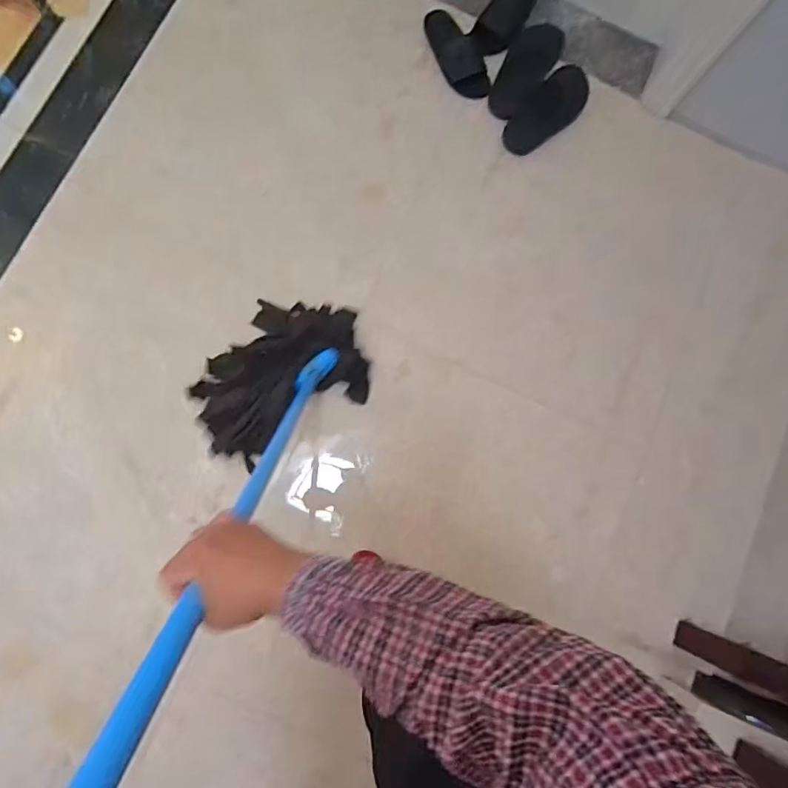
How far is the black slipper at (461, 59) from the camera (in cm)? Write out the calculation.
Edge pixels: (435, 9), (480, 99)
Physical size across the line of sight ~ 25.0 cm
Size in the image = sqrt((480 - 435)**2 + (99 - 9)**2) = 101 px
Focal length ~ 540 px
Depth = focal length * physical size / size in the image = 540 * 25.0 / 101 = 133.7 cm
